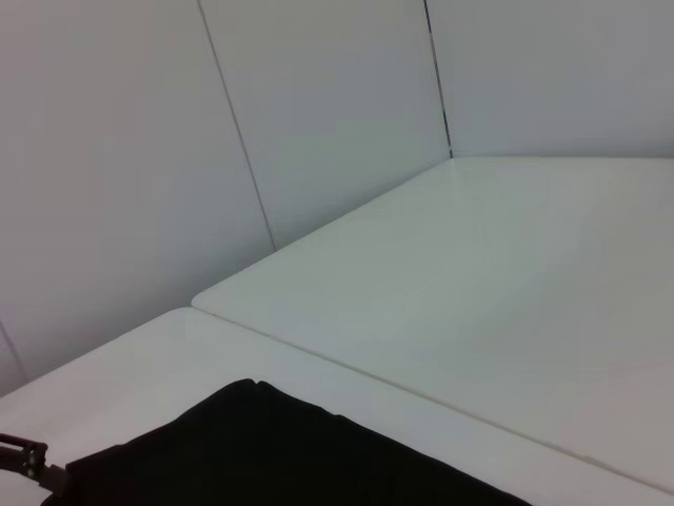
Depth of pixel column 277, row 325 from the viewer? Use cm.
73.3 centimeters
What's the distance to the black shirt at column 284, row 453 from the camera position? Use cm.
50.4 centimeters
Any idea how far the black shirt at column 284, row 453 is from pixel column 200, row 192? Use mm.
505 millimeters
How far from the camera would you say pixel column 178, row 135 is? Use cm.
87.9 centimeters
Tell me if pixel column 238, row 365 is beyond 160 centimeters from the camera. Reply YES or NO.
NO
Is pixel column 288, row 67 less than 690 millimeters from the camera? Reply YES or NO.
NO
